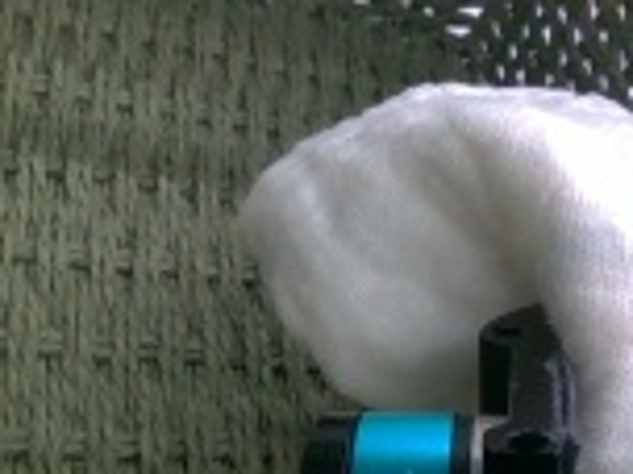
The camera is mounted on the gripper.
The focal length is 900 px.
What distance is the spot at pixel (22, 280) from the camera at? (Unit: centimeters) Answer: It's 22.8 centimeters away.
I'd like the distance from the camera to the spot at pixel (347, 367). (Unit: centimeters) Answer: About 14.4 centimeters.
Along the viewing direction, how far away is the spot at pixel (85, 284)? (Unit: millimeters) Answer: The camera is 231 millimeters from the spot at pixel (85, 284).
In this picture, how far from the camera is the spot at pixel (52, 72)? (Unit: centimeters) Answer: It's about 26.7 centimeters away.
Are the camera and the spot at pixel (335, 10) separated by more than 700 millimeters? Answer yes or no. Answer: No
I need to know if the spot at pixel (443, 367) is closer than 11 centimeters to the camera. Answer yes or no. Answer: No
